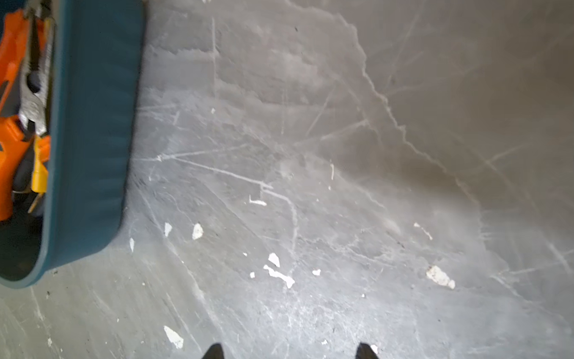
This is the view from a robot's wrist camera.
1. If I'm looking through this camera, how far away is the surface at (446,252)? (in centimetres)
Roughly 15.7 centimetres from the viewpoint.
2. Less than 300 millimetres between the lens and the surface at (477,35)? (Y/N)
Y.
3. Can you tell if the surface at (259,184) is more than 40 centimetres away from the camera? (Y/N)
N.
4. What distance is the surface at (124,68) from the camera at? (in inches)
It's 8.2 inches away.
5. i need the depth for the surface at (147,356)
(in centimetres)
The camera is 23.8 centimetres from the surface at (147,356).
